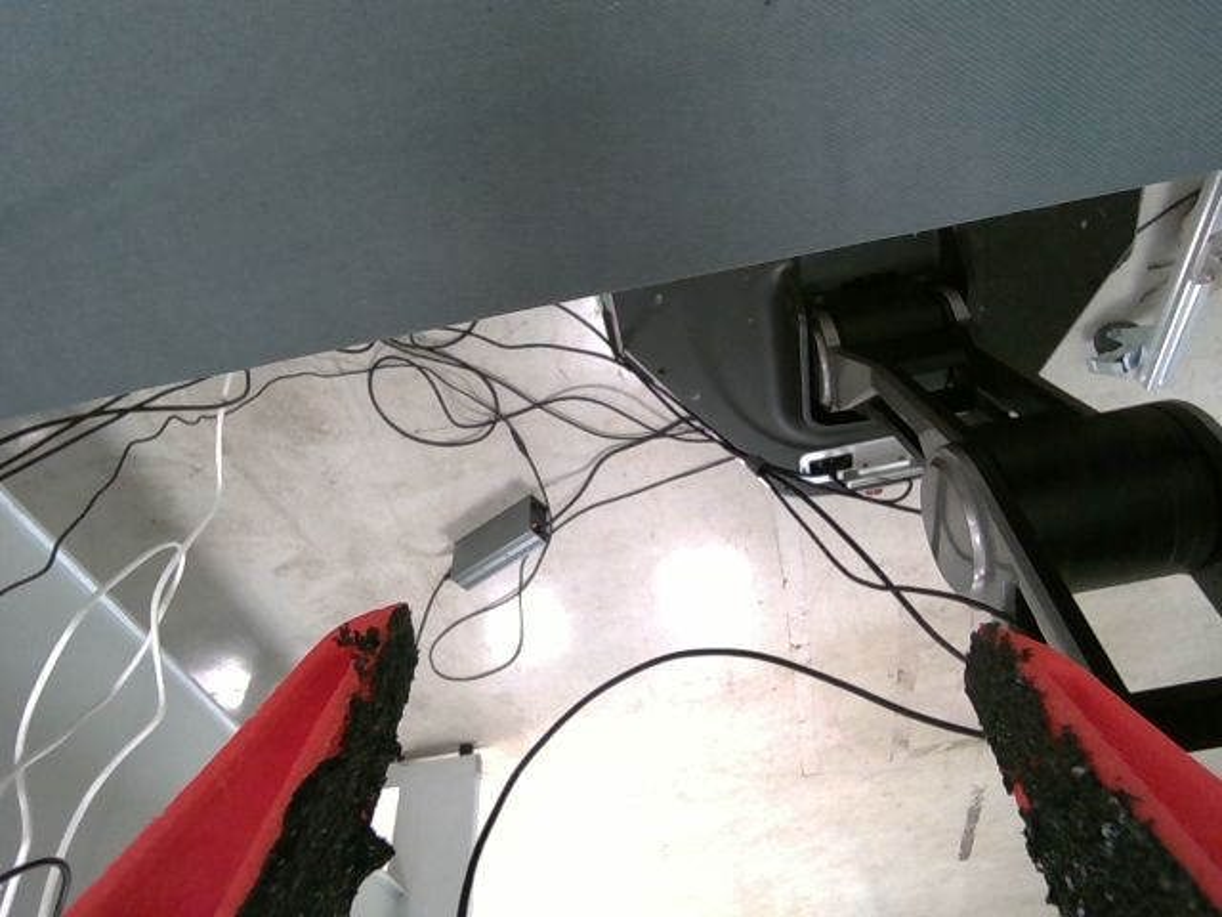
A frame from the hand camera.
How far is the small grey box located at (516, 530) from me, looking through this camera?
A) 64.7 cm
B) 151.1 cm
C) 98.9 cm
B
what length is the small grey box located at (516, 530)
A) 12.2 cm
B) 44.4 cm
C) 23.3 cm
C
